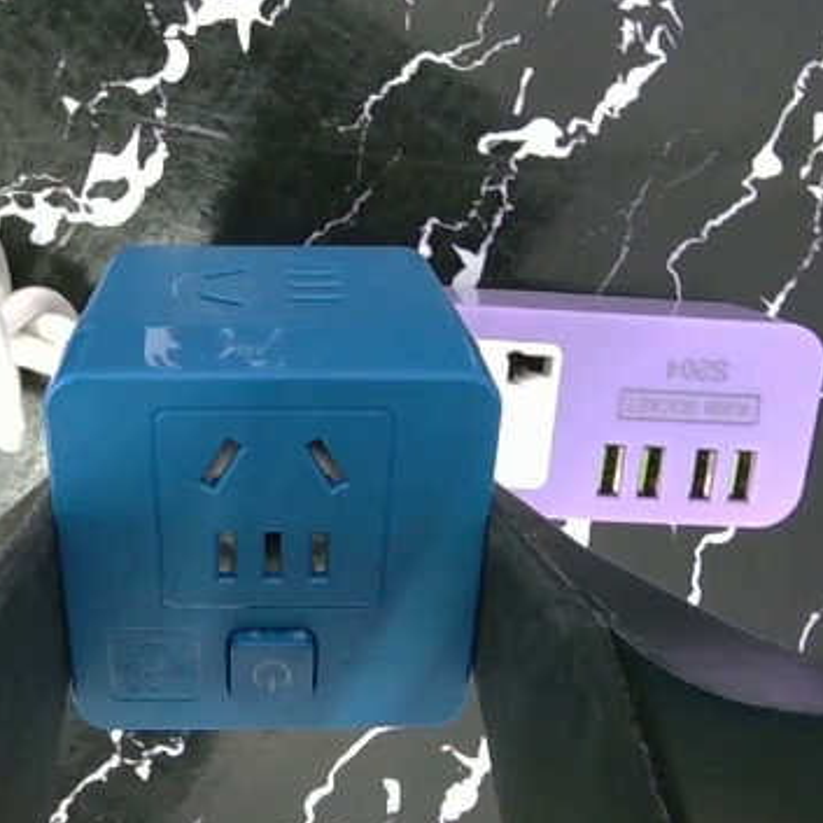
Q: For a person standing opposite the camera and facing it, which side of the blue cube adapter is the purple USB strip on from their point of view, left or right?
A: Left.
Q: For an observer opposite the camera and looking at it, does the purple USB strip appear to the right of the blue cube adapter?
A: No.
Q: Suppose the purple USB strip and the blue cube adapter were shifted, keeping their distances from the camera, so it looked straight through both. Which would be at the back, the purple USB strip or the blue cube adapter?
A: The purple USB strip.
Q: If a depth cutoff kept only the closer of the blue cube adapter and the purple USB strip, would the blue cube adapter be kept?
A: Yes.
